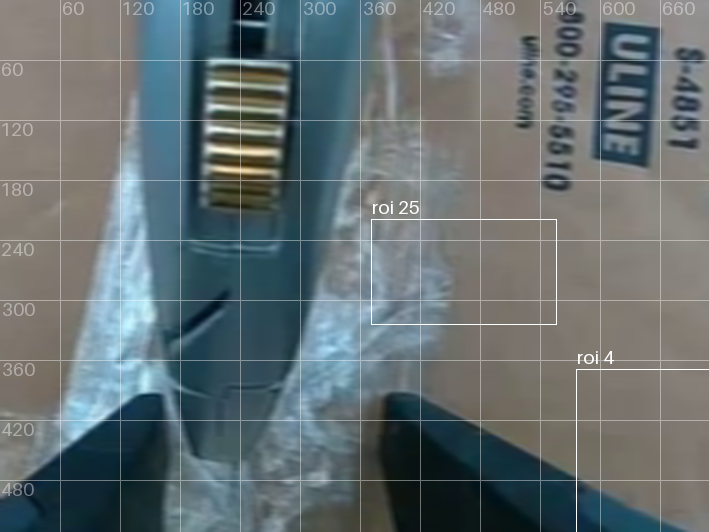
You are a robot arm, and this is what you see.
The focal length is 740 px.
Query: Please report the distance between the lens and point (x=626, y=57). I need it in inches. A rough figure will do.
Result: 6 inches
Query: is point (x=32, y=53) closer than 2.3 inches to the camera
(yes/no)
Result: No
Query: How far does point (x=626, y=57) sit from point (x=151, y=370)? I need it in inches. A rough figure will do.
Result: 4 inches
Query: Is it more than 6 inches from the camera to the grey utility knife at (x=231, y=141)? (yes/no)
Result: No
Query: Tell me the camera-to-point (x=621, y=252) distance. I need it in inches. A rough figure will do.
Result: 5 inches
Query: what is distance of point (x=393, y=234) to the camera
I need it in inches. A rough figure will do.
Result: 5 inches
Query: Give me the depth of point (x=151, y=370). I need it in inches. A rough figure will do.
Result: 5 inches
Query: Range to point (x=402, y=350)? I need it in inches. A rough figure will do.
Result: 5 inches
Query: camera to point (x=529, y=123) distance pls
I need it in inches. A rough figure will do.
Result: 5 inches
